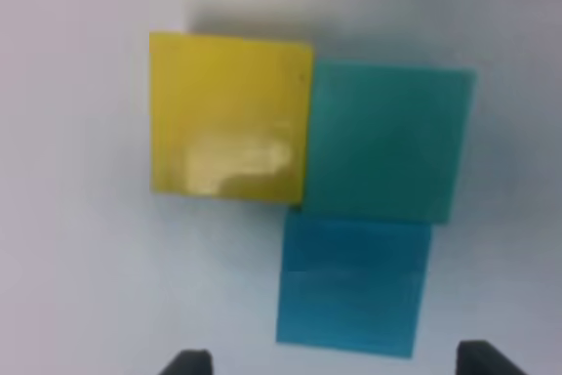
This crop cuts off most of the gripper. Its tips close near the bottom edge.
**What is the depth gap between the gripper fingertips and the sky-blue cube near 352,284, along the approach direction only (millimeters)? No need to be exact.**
40 mm

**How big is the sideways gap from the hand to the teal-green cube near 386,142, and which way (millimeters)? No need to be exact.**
right: 19 mm

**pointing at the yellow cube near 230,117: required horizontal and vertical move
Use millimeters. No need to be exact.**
left: 20 mm, then up: 42 mm

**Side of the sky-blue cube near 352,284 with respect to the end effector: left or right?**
right

